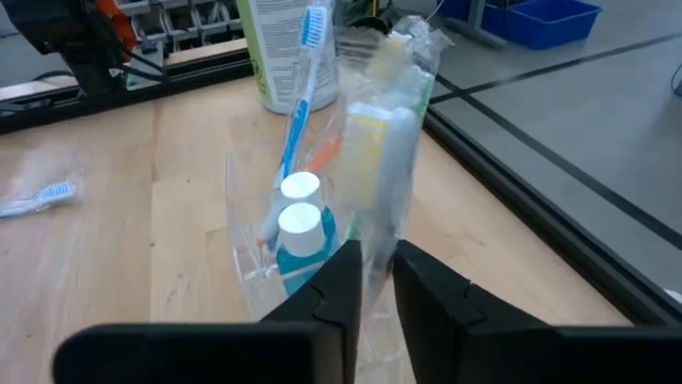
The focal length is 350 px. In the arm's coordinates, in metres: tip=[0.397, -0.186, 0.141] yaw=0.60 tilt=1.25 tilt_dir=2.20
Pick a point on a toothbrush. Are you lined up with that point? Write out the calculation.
Toothbrush: at (58, 192)
Spot straight below the gripper: below the picture
Gap right in the picture ≈ -0.309 m
Gap up in the picture ≈ 0.197 m
Picture right, in the arm's axes = (cos(yaw), sin(yaw)) = (cos(0.60), sin(0.60)) = (0.825, 0.565)
Picture up, in the arm's axes = (-sin(yaw), cos(yaw)) = (-0.565, 0.825)
Move = gap right × picture right + gap up × picture up = -0.309 × (0.825, 0.565) + 0.197 × (-0.565, 0.825) = (-0.366, -0.012) m
New position = tip + move = (0.397, -0.186) + (-0.366, -0.012) = (0.031, -0.198) m
Distance to move = √((-0.366)² + (-0.012)²) = 0.366 m
Lined up (within 0.02 m)? 0.366 ≥ 0.02, so no
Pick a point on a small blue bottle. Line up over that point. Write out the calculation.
Small blue bottle: at (304, 252)
Spot straight below the gripper: below the picture
Gap right in the picture ≈ -0.034 m
Gap up in the picture ≈ 0.048 m
Picture right, in the arm's axes = (cos(yaw), sin(yaw)) = (cos(0.60), sin(0.60)) = (0.825, 0.565)
Picture up, in the arm's axes = (-sin(yaw), cos(yaw)) = (-0.565, 0.825)
Move = gap right × picture right + gap up × picture up = -0.034 × (0.825, 0.565) + 0.048 × (-0.565, 0.825) = (-0.055, 0.020) m
New position = tip + move = (0.397, -0.186) + (-0.055, 0.020) = (0.342, -0.166) m
Distance to move = √((-0.055)² + 0.020²) = 0.059 m
Lined up to begin with (within 0.02 m)? 0.059 ≥ 0.02, so no
